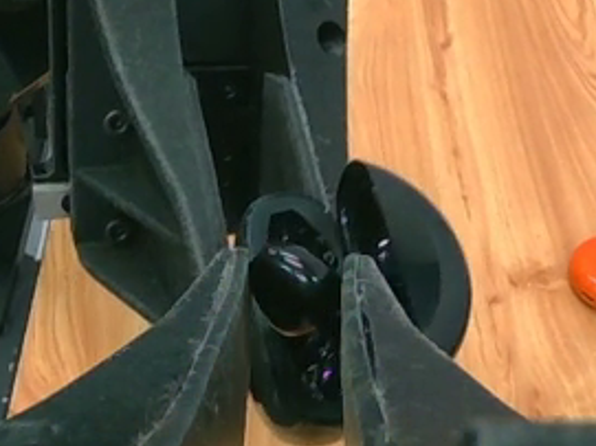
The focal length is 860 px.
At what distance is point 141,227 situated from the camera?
216 mm

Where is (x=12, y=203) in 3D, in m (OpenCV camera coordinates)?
(-0.161, -0.012, 0.489)

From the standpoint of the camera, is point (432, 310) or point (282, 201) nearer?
point (432, 310)

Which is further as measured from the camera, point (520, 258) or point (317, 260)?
point (520, 258)

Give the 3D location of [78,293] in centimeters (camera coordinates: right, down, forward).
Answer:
(-11.9, 3.7, 47.6)

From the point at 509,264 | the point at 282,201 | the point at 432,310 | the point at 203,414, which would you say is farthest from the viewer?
the point at 509,264

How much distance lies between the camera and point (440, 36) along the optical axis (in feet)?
2.09

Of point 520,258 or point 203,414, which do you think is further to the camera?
point 520,258

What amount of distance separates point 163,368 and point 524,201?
478 millimetres

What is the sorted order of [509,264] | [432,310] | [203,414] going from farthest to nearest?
[509,264], [432,310], [203,414]

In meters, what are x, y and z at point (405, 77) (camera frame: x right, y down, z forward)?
(0.078, -0.105, 0.606)

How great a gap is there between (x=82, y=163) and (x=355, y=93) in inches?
15.46

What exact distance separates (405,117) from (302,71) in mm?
389

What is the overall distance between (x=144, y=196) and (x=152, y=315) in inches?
1.10

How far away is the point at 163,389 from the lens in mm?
89

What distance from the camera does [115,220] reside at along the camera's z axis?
22.1cm

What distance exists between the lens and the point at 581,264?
49.6 cm

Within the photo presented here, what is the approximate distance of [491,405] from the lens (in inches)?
3.24

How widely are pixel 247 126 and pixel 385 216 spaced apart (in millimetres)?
80

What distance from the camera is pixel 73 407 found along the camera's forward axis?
84 millimetres

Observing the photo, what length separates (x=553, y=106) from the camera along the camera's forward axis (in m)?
0.60

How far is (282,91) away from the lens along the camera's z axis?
0.20 meters

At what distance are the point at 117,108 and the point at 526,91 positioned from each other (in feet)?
1.49
